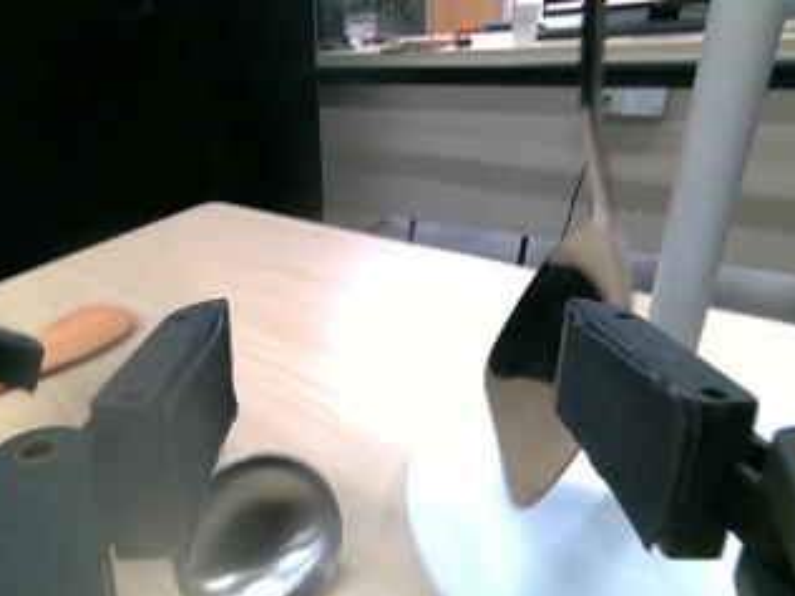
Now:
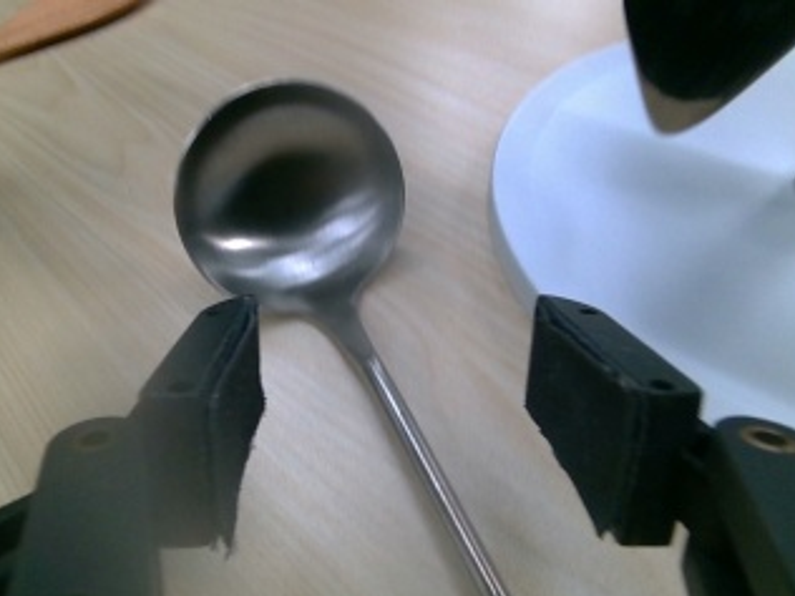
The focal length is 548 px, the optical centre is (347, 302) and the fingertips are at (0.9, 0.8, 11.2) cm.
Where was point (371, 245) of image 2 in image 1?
[317, 570]
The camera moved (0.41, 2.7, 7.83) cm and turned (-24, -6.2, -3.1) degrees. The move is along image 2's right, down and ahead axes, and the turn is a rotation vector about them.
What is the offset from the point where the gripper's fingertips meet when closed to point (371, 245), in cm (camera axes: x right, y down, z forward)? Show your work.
Match in image 1: (317, 570)
Lens distortion: small
Corrected for the turn = (317, 570) rotated by (24, 6.2, 3.1) degrees = (370, 321)
Disparity in y = 321 − 245 = 76 px
Pixels from centre = 321 − 302 = 19 px
Depth = (focal length × move down − pixels from centre × move ahead) / disparity = (548 × 2.7 − 19 × 7.83) / 76 = (1479.6 − 148.77) / 76 = 1330.83 / 76 = 17.5 cm
Right of the camera = (x − centre x) × depth / focal length = (371 − 347) × 17.5 / 548 = 0.8 cm
Down from the camera = (y − centre y) × depth / focal length = (245 − 302) × 17.5 / 548 = -1.8 cm
Offset = (right, down, depth) − fingertips = (0.8, -1.8, 17.5) − (0.9, 0.8, 11.2) = (-0.1, -2.6, 6.3) cm
If I closed now, would that point be between the fingertips? no
